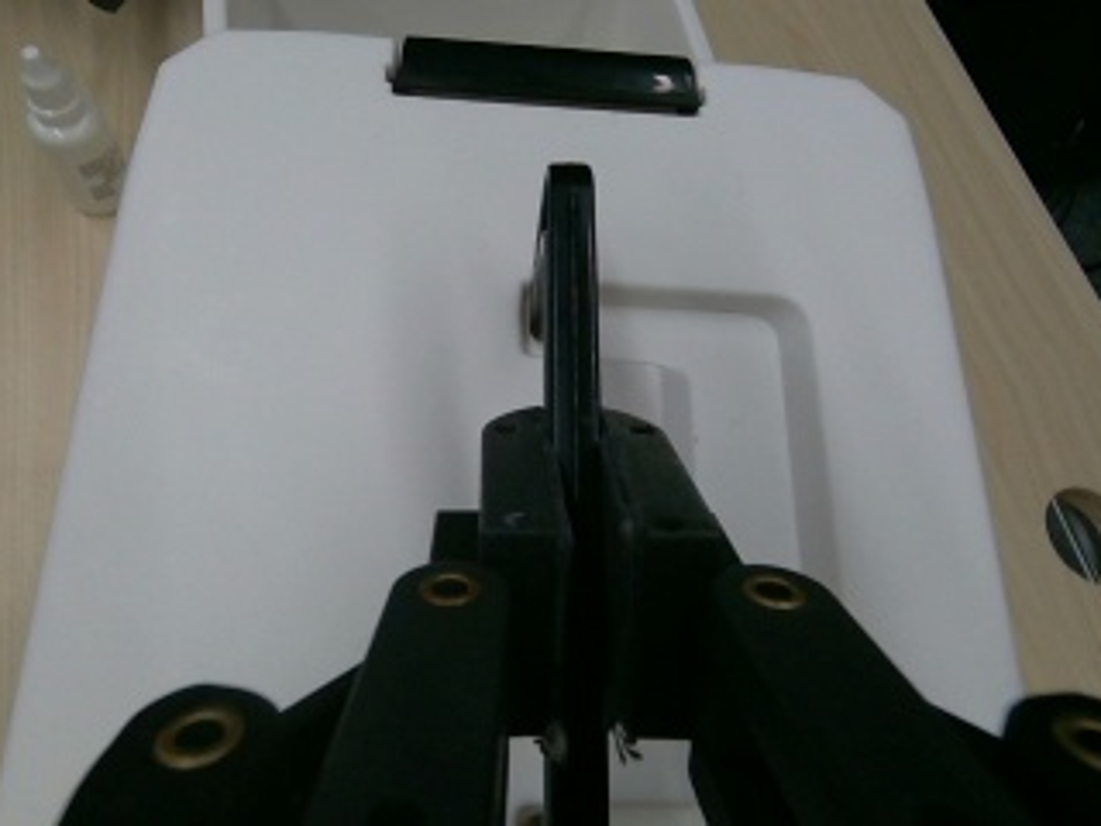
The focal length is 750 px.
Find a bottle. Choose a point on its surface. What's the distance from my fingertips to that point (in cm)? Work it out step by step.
Where the fingertips would meet: pixel (550, 456), depth: about 11.2 cm
Bottle: pixel (63, 118), depth: about 31.0 cm
Ahead = object depth - fingertip depth = 31.0 - 11.2 = 19.8 cm
Right of the fingertips: about -18.7 cm
Down from the fingertips: about -12.9 cm
Distance = sqrt(ahead^2 + right^2 + down^2) = sqrt(19.8^2 + (-18.7)^2 + (-12.9)^2) = 30.1 cm
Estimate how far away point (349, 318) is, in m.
0.12
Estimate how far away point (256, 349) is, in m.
0.12
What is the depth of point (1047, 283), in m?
0.43
